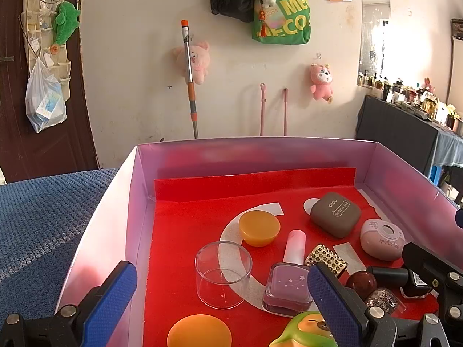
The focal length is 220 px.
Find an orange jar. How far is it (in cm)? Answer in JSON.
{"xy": [259, 228], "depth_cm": 19.4}
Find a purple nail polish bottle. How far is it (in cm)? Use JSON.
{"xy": [290, 282], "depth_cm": 14.3}
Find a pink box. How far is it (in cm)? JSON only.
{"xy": [103, 224], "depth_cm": 13.5}
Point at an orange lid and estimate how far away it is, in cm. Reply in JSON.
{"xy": [199, 341], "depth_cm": 11.0}
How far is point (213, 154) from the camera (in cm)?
23.6
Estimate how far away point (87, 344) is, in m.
0.055
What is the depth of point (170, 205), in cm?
24.1
